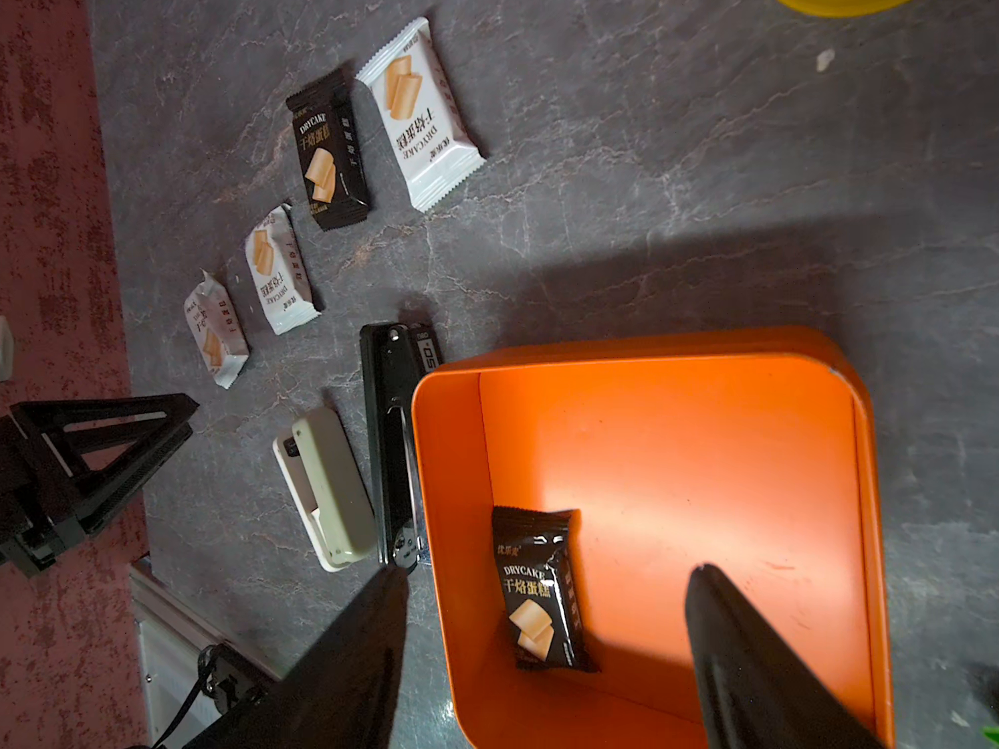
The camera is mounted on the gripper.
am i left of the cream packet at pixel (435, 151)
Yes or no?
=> no
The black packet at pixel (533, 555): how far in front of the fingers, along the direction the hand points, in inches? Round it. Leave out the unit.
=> 4
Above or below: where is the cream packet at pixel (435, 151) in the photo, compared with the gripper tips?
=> above
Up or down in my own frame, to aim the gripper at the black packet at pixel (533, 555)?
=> down
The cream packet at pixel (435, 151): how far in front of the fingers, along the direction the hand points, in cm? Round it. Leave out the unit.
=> 20
